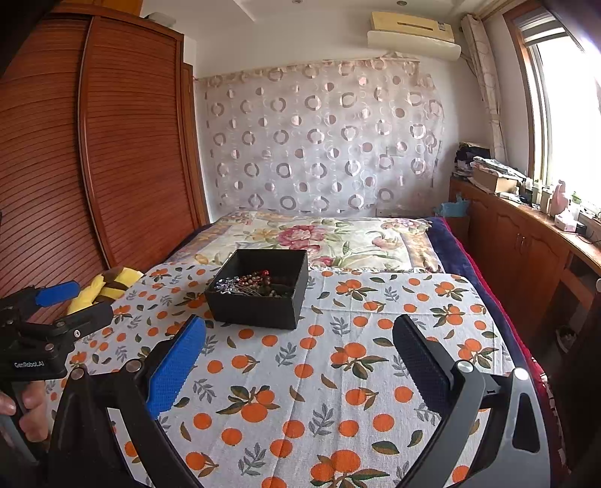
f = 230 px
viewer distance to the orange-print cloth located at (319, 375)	23.2 cm
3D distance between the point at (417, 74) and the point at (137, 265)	252.1 cm
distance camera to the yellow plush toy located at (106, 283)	51.6 cm
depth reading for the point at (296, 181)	210.7 cm
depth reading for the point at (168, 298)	37.4 cm
